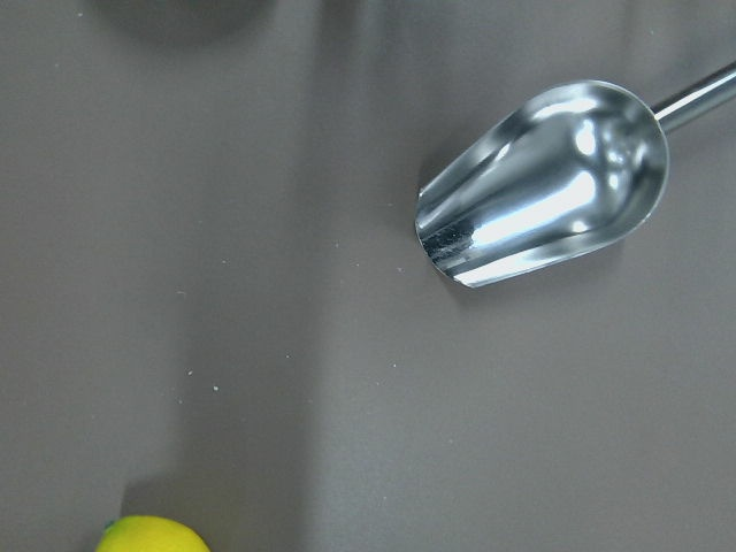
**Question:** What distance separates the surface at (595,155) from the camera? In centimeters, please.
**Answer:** 31.5

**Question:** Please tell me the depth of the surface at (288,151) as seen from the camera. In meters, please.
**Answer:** 0.346

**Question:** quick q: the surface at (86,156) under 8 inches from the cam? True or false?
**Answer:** False

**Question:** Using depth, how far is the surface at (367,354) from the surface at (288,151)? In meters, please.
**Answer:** 0.142

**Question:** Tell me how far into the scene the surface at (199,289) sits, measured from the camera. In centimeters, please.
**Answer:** 34.7

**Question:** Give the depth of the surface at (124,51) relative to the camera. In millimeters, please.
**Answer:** 348

